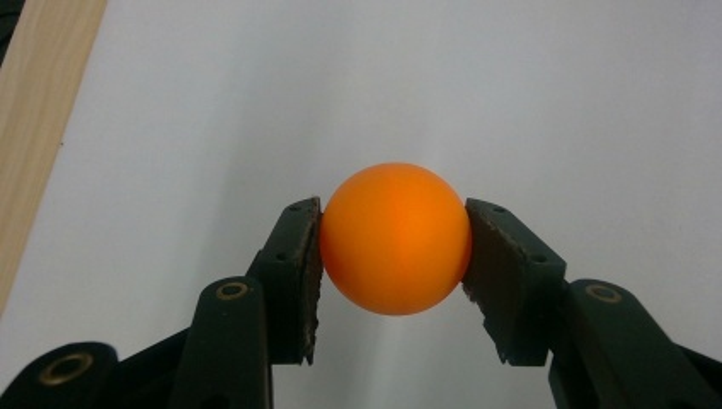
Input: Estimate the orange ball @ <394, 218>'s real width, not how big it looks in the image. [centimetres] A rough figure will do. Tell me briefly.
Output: The breadth of the orange ball @ <394, 218> is about 4 centimetres.
